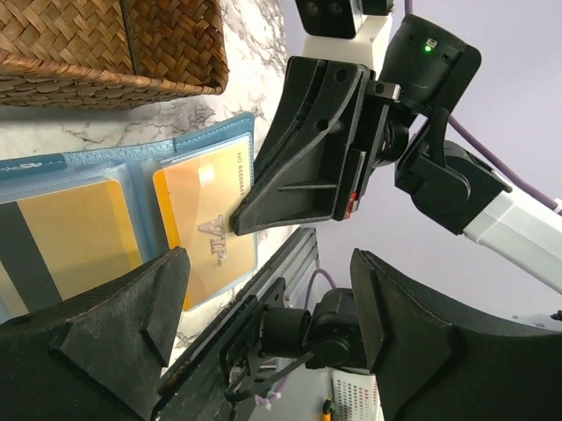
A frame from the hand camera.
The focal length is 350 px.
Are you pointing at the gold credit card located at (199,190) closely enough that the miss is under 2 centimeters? no
